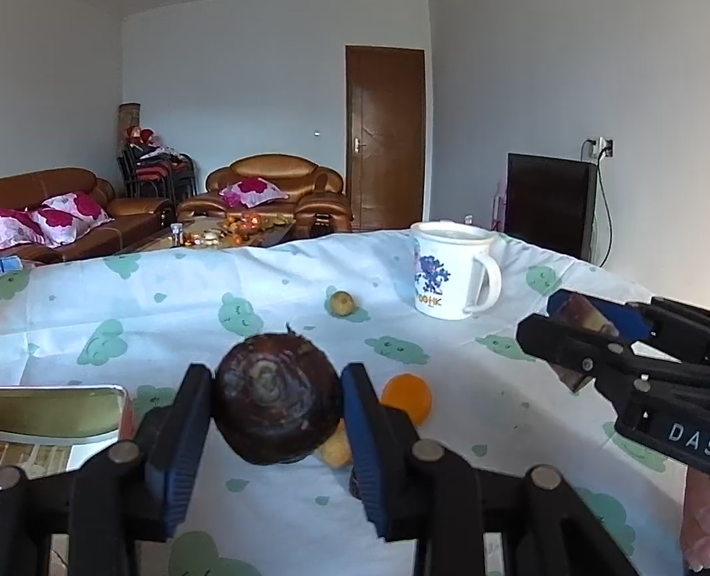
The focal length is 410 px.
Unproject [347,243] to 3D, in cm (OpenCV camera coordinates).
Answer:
(-0.9, -5.9, 53.1)

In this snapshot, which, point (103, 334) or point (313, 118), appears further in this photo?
point (313, 118)

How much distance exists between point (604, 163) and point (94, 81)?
14.527 ft

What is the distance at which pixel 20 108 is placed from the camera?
217.2cm

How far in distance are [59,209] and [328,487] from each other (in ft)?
9.77

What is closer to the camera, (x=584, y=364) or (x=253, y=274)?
(x=584, y=364)

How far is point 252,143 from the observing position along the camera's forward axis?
4.11 m

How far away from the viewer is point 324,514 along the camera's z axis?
19.5 centimetres

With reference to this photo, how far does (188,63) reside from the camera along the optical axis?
375.1 cm

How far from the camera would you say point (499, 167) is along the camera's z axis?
258.9cm

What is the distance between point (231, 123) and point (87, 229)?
224.2 cm

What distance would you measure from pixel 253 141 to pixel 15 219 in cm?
280.3

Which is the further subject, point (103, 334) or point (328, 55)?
point (328, 55)

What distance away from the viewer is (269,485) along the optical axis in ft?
0.69

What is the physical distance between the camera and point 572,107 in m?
1.59

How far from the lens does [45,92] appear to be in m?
2.44

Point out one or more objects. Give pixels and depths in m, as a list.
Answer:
- orange fruit (408, 397): 0.265 m

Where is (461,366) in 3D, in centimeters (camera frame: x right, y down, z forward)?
(9.9, 7.0, 35.7)
